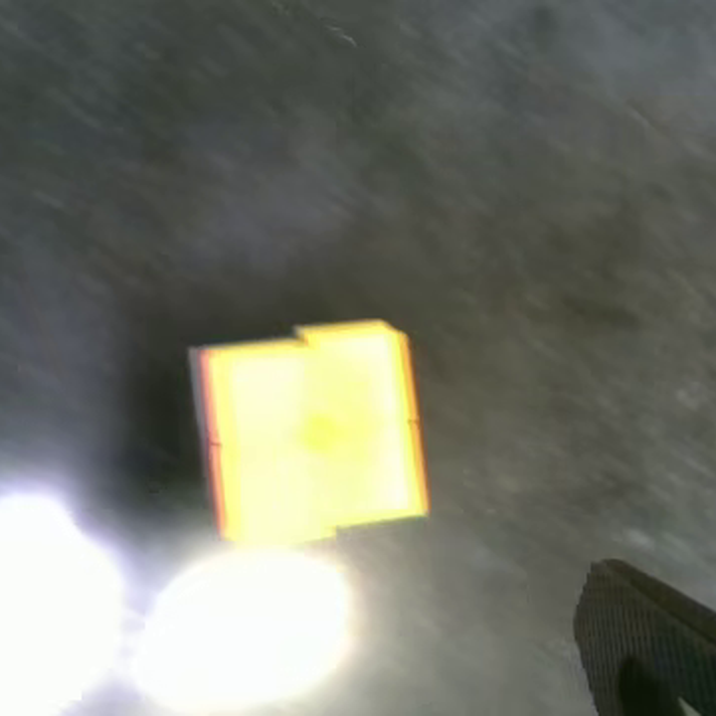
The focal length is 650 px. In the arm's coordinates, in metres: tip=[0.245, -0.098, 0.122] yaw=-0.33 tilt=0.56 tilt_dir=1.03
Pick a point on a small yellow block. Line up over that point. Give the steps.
Small yellow block: at (313, 432)
Where the gripper would land: (238, 499)
Error right in the picture ≈ 0.019 m
Error up in the picture ≈ 0.017 m
Picture right, in the arm's axes = (cos(yaw), sin(yaw)) = (cos(-0.33), sin(-0.33)) = (0.946, -0.324)
Picture up, in the arm's axes = (-sin(yaw), cos(yaw)) = (0.324, 0.946)
Move = error right · picture right + error up · picture up = 0.019 · (0.946, -0.324) + 0.017 · (0.324, 0.946) = (0.023, 0.010) m
Goal = tip + move = (0.245, -0.098) + (0.023, 0.010) = (0.268, -0.088) m
Length of the move = √(0.023² + 0.010²) = 0.025 m
Lined up before the move (within 0.02 m)? 0.025 ≥ 0.02, so no
